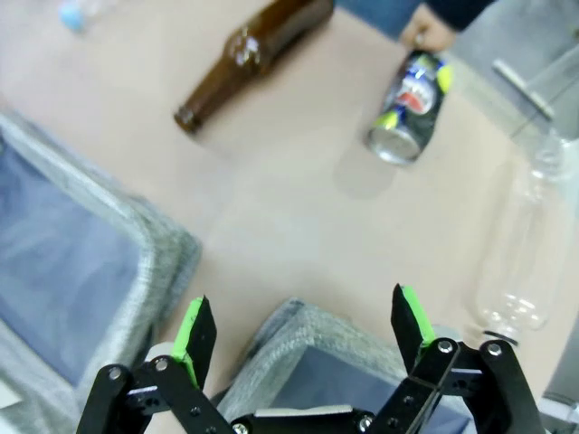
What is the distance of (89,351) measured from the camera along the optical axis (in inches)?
9.65

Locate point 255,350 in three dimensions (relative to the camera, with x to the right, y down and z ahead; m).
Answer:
(-0.029, 0.107, 0.263)

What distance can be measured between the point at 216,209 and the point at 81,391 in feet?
0.719

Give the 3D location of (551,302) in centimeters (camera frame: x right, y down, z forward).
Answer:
(31.9, 9.7, 30.4)

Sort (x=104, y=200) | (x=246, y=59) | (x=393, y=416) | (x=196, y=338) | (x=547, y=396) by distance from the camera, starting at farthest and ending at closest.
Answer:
(x=547, y=396), (x=246, y=59), (x=104, y=200), (x=196, y=338), (x=393, y=416)

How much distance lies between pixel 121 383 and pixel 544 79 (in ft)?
6.545

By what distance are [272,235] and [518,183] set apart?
0.291 m

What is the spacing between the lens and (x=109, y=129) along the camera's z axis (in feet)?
0.891

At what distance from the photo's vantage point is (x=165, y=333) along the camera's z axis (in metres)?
0.258

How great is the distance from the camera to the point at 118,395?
0.077 metres

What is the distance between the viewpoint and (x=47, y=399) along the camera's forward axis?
0.223 meters

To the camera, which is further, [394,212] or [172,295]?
[394,212]

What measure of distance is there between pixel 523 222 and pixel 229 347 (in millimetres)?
341

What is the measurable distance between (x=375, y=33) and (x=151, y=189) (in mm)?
288

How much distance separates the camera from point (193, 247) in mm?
265

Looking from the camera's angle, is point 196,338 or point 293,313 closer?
point 196,338

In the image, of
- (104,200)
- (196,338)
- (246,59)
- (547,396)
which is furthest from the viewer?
(547,396)

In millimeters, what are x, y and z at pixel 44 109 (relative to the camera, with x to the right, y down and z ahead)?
(-259, -120, 265)

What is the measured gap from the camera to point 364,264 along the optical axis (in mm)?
286

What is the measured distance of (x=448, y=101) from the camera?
0.318 metres

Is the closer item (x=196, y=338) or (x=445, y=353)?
(x=445, y=353)

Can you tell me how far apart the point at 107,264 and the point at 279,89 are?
0.733 ft

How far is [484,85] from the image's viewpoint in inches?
47.55
